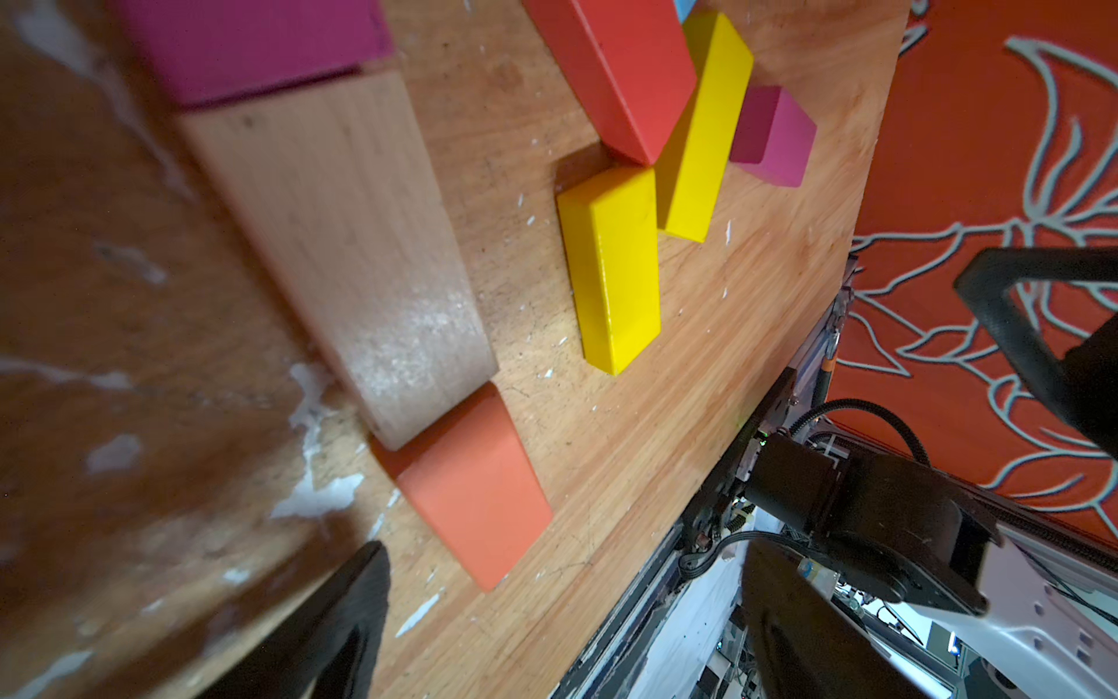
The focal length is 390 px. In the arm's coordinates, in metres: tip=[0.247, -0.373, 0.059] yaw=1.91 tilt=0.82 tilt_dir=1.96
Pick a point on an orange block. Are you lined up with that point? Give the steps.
Orange block: at (463, 474)
Spot straight below the gripper: (500, 501)
Error right in the image ~ -0.010 m
Error up in the image ~ 0.016 m
Image right, in the arm's axes = (cos(yaw), sin(yaw)) = (cos(1.91), sin(1.91)) = (-0.333, 0.943)
Image up, in the arm's axes = (-sin(yaw), cos(yaw)) = (-0.943, -0.333)
Move = error right * image right + error up * image up = -0.010 * (-0.333, 0.943) + 0.016 * (-0.943, -0.333) = (-0.012, -0.015) m
Goal = tip + move = (0.247, -0.373) + (-0.012, -0.015) = (0.235, -0.388) m
Distance to move = sqrt((-0.012)**2 + (-0.015)**2) = 0.019 m
Lined up (within 0.02 m)? 0.019 < 0.02, so yes
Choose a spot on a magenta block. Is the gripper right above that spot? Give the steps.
Magenta block: at (223, 49)
Spot straight below the gripper: (500, 501)
Error right in the image ~ -0.034 m
Error up in the image ~ 0.096 m
Image right, in the arm's axes = (cos(yaw), sin(yaw)) = (cos(1.91), sin(1.91)) = (-0.333, 0.943)
Image up, in the arm's axes = (-sin(yaw), cos(yaw)) = (-0.943, -0.333)
Move = error right * image right + error up * image up = -0.034 * (-0.333, 0.943) + 0.096 * (-0.943, -0.333) = (-0.079, -0.064) m
Goal = tip + move = (0.247, -0.373) + (-0.079, -0.064) = (0.168, -0.437) m
Distance to move = sqrt((-0.079)**2 + (-0.064)**2) = 0.102 m
Lined up (within 0.02 m)? 0.102 >= 0.02, so no
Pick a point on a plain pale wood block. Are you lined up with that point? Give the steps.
Plain pale wood block: at (316, 161)
Spot straight below the gripper: (500, 501)
Error right in the image ~ -0.027 m
Error up in the image ~ 0.084 m
Image right, in the arm's axes = (cos(yaw), sin(yaw)) = (cos(1.91), sin(1.91)) = (-0.333, 0.943)
Image up, in the arm's axes = (-sin(yaw), cos(yaw)) = (-0.943, -0.333)
Move = error right * image right + error up * image up = -0.027 * (-0.333, 0.943) + 0.084 * (-0.943, -0.333) = (-0.070, -0.053) m
Goal = tip + move = (0.247, -0.373) + (-0.070, -0.053) = (0.177, -0.426) m
Distance to move = sqrt((-0.070)**2 + (-0.053)**2) = 0.088 m
Lined up (within 0.02 m)? 0.088 >= 0.02, so no
